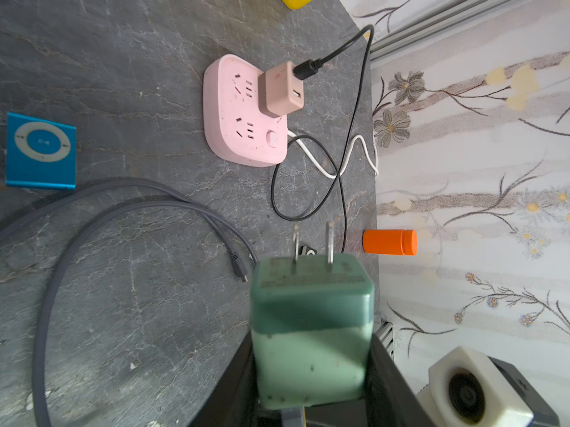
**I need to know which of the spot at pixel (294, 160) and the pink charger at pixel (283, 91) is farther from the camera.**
The spot at pixel (294, 160).

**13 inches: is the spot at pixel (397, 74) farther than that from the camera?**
Yes.

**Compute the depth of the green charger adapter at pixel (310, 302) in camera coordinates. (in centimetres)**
About 7.2 centimetres.

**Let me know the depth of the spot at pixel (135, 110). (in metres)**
About 0.207 metres.

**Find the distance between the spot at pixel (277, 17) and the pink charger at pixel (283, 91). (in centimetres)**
About 17.8 centimetres.

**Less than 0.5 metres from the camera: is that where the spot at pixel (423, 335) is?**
No.

